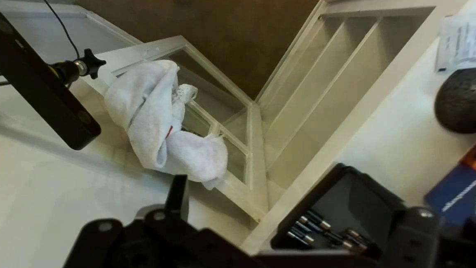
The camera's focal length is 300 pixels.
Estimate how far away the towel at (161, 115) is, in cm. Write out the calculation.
Actual span ~ 28.3 cm
Endpoints: (131, 68), (208, 188)
Span in pixels = sqrt((208 - 131)**2 + (188 - 68)**2) = 143 px
Depth = focal length * actual span / span in pixels = 300 * 28.3 / 143 = 59.4 cm
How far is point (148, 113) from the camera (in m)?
0.550
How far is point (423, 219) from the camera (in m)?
0.112
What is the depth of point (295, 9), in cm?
132.9
